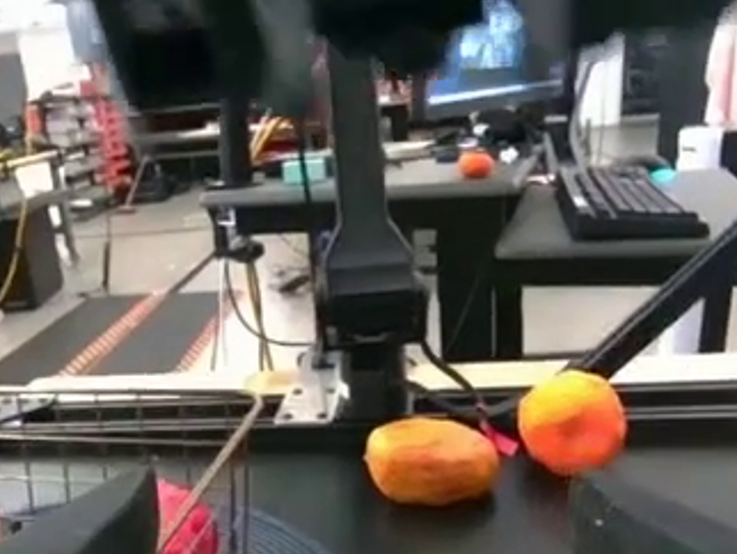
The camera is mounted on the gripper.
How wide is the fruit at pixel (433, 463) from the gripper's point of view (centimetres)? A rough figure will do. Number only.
6

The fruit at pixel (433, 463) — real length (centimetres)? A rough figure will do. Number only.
9

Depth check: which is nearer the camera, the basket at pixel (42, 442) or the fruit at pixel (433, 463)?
fruit

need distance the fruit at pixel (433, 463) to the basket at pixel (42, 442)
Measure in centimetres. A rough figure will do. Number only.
36

